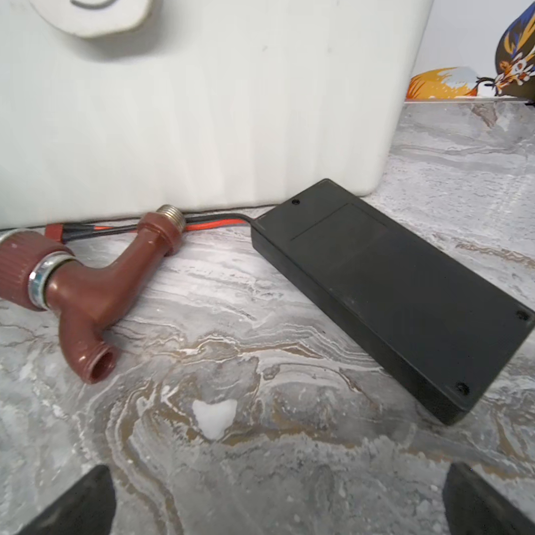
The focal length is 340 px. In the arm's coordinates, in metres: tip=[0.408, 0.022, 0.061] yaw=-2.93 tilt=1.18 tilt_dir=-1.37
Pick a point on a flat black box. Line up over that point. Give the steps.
Flat black box: pixel (394, 295)
Spot straight below the gripper: (282, 520)
Offset right in the image ~ 0.057 m
Offset up in the image ~ 0.089 m
Image right, in the arm's axes = (cos(yaw), sin(yaw)) = (cos(-2.93), sin(-2.93)) = (-0.978, -0.210)
Image up, in the arm's axes = (-sin(yaw), cos(yaw)) = (0.210, -0.978)
Move = offset right * image right + offset up * image up = 0.057 * (-0.978, -0.210) + 0.089 * (0.210, -0.978) = (-0.037, -0.099) m
Target = tip + move = (0.408, 0.022) + (-0.037, -0.099) = (0.371, -0.077) m
Length of the move = sqrt((-0.037)**2 + (-0.099)**2) = 0.106 m
Lined up before the move (within 0.02 m)? 0.106 >= 0.02, so no
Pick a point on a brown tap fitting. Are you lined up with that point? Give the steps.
Brown tap fitting: pixel (78, 289)
Spot straight below the gripper: (282, 520)
Offset right in the image ~ -0.104 m
Offset up in the image ~ 0.088 m
Image right, in the arm's axes = (cos(yaw), sin(yaw)) = (cos(-2.93), sin(-2.93)) = (-0.978, -0.210)
Image up, in the arm's axes = (-sin(yaw), cos(yaw)) = (0.210, -0.978)
Move = offset right * image right + offset up * image up = -0.104 * (-0.978, -0.210) + 0.088 * (0.210, -0.978) = (0.120, -0.064) m
Target = tip + move = (0.408, 0.022) + (0.120, -0.064) = (0.528, -0.042) m
Length of the move = sqrt(0.120**2 + (-0.064)**2) = 0.136 m
Lined up (within 0.02 m)? 0.136 >= 0.02, so no
